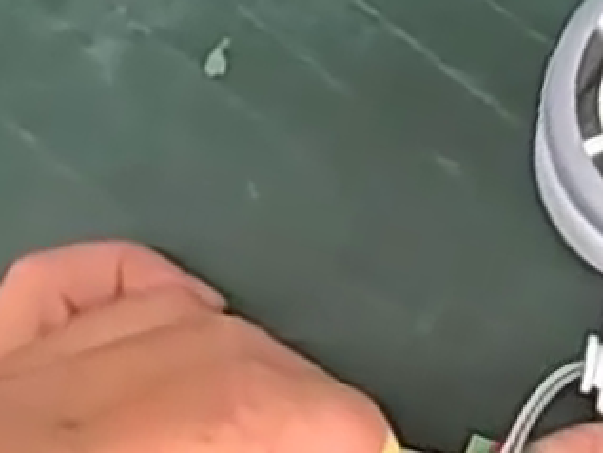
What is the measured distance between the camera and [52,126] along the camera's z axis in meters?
0.324

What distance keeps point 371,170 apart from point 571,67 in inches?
2.56

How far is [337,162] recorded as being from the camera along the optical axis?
315 mm

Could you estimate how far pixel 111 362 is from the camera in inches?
10.12

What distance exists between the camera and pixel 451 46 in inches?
12.42

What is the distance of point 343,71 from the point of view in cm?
31.8

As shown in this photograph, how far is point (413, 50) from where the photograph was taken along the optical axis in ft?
1.038

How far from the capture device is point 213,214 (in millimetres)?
316

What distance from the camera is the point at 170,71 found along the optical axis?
1.057 feet

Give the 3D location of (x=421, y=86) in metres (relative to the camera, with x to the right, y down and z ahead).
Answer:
(0.026, -0.030, 0.315)

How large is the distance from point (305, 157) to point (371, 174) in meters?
0.015

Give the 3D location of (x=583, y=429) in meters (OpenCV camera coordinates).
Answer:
(0.052, 0.037, 0.269)

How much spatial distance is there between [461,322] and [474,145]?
0.038m

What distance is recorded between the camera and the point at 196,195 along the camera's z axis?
317 mm

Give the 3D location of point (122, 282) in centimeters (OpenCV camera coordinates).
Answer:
(-3.5, 1.1, 29.7)

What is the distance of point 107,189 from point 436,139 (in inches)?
2.81

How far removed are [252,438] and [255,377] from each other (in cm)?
1.0
